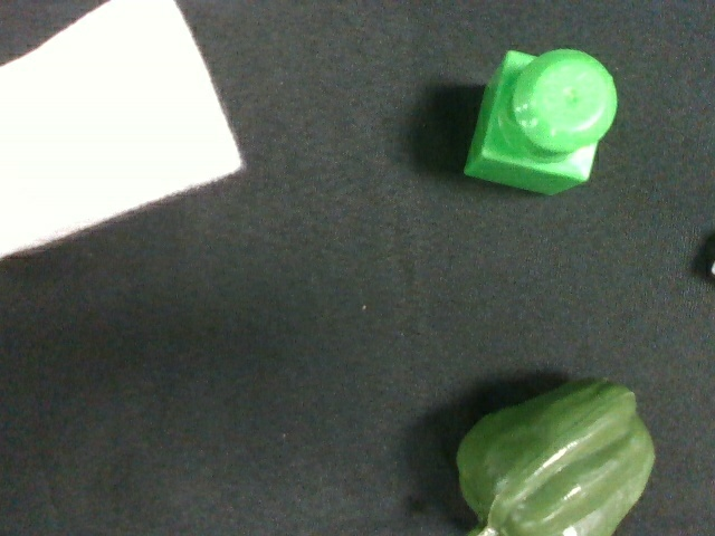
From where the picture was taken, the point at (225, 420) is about 23.1 centimeters away.
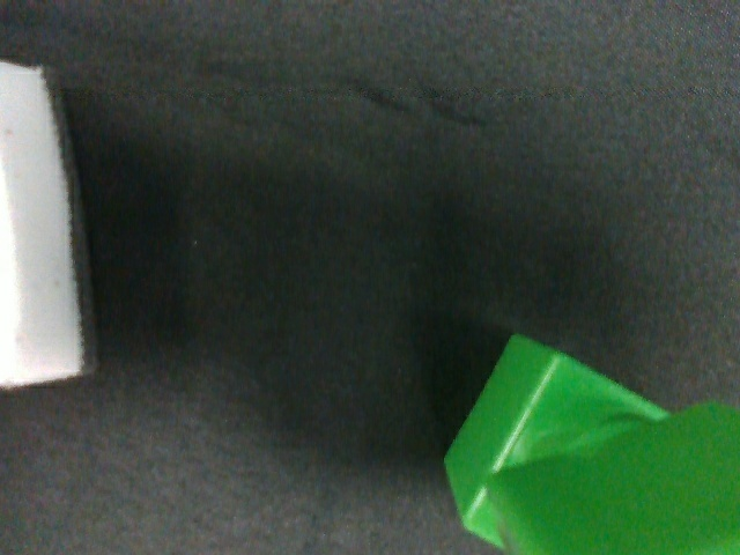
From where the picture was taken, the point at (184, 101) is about 14.8 centimeters away.
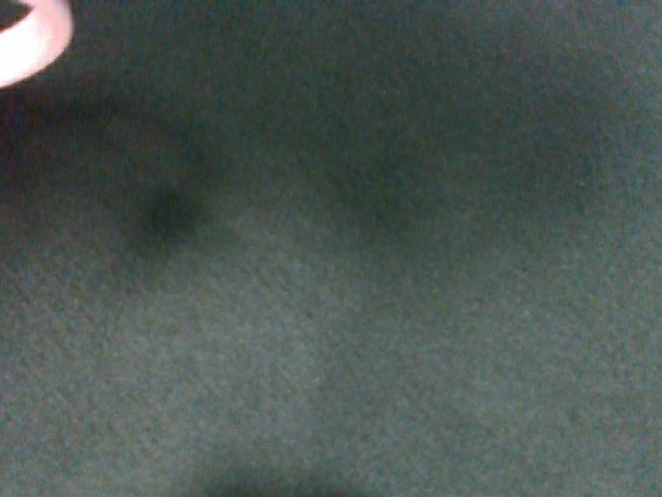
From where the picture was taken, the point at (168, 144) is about 13.7 centimeters away.
